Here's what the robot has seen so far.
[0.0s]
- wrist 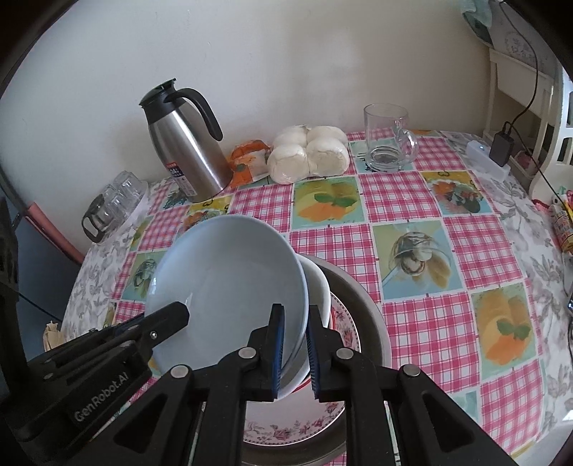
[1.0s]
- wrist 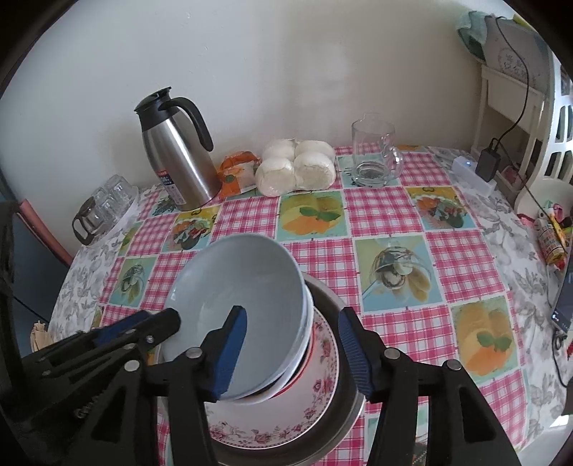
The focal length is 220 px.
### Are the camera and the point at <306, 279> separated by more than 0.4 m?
no

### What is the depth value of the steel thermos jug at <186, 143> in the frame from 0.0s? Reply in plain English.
Its depth is about 0.356 m.

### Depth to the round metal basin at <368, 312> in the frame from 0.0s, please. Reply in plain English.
I'd estimate 0.187 m.

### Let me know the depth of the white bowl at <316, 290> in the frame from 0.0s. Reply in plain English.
Roughly 0.133 m from the viewpoint.

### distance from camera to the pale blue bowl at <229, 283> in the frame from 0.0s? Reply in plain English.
I'd estimate 0.152 m.

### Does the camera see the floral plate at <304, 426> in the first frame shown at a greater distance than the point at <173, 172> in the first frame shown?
no

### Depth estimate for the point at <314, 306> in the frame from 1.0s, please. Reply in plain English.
Roughly 0.217 m.

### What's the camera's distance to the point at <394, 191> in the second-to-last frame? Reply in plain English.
The camera is 0.331 m from the point at <394, 191> in the second-to-last frame.

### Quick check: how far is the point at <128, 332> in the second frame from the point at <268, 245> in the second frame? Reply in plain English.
0.106 m or so.

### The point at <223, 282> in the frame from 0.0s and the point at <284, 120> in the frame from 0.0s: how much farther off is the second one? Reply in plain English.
That's about 0.344 m.

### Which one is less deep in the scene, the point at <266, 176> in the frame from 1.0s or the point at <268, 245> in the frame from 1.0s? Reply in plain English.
The point at <268, 245> in the frame from 1.0s is nearer the lens.

